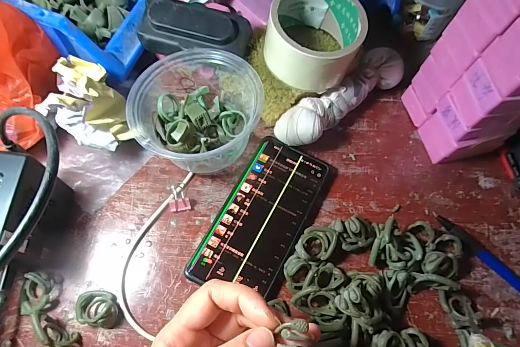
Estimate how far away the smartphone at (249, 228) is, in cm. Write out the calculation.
Edges: (275, 138), (200, 285)
Physical size across the view ≈ 15.7 cm
Size in pixels = √((275 − 200)² + (285 − 138)²) = 165 px
Focal length ≈ 300 px
Depth = focal length × physical size / size in pixels = 300 × 15.7 / 165 = 28.5 cm
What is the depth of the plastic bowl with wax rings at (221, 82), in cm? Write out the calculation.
Edges: (125, 111), (262, 111)
Physical size across the view ≈ 12.9 cm
Size in pixels = 262 − 125 = 137 px
Depth = focal length × physical size / size in pixels = 300 × 12.9 / 137 = 28.2 cm
